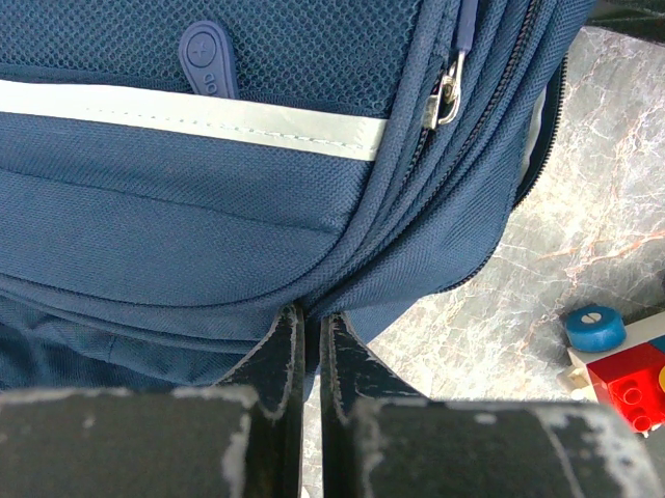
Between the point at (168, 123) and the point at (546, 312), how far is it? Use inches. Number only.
8.9
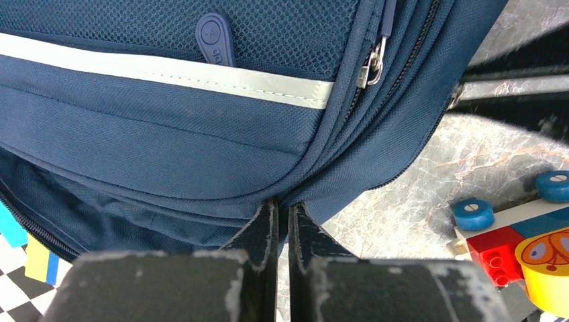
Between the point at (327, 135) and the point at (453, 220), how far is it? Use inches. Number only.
7.5
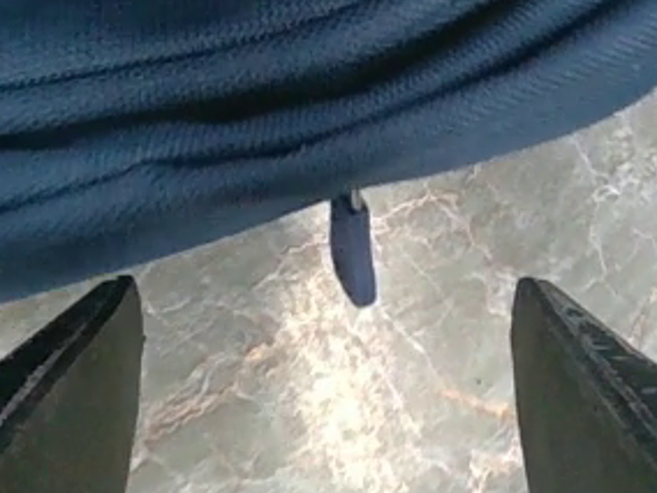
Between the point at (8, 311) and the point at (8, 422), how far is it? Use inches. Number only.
3.9
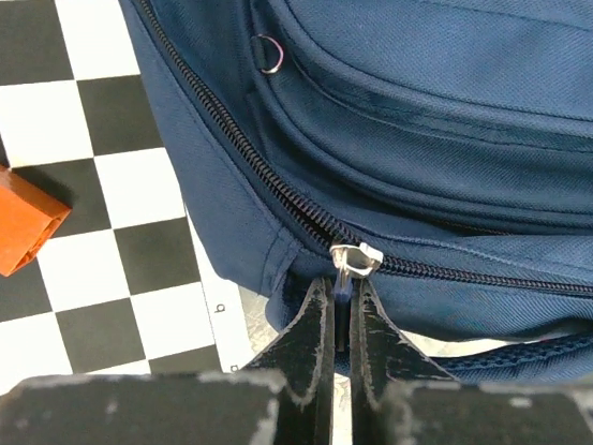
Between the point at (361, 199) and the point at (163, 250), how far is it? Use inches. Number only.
5.1
